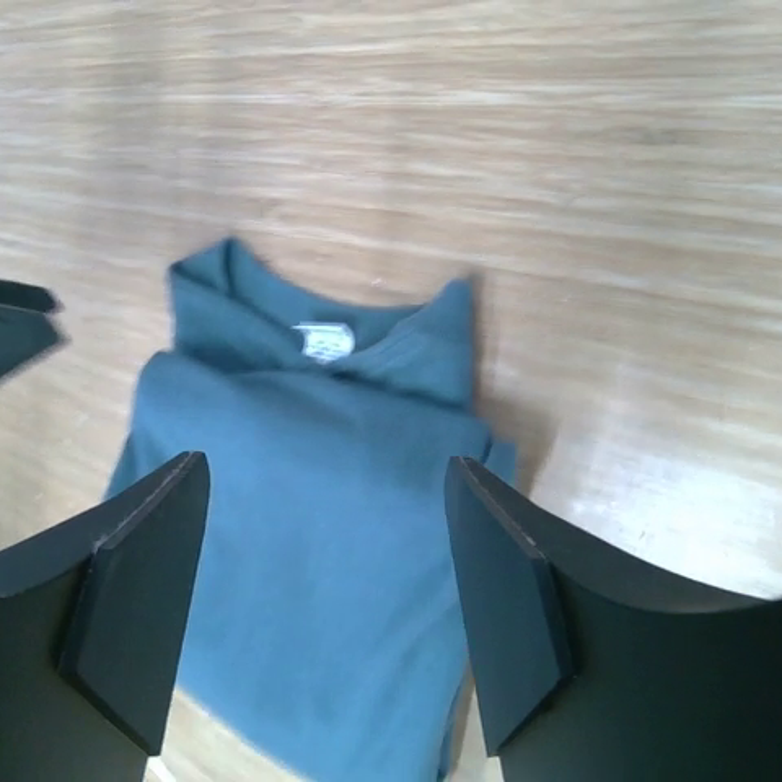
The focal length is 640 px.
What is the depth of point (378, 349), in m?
0.270
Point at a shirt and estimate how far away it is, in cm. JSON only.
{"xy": [300, 554], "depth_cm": 28.9}
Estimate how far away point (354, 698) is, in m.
0.286
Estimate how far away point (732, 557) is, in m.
0.224
